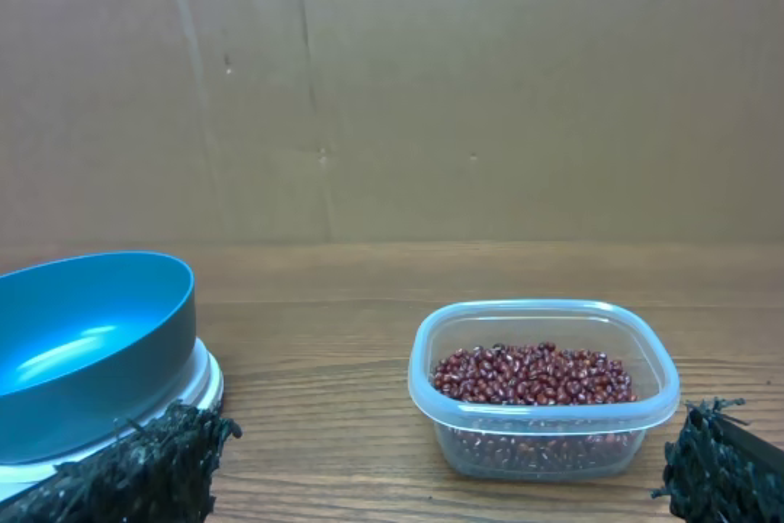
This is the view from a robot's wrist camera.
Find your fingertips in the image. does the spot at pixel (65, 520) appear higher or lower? lower
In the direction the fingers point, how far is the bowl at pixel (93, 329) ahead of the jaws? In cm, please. 23.7 centimeters
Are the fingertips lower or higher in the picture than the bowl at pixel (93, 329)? lower
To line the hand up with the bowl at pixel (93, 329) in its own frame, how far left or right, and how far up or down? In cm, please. 28.3 centimeters to the left, 13.1 centimeters down
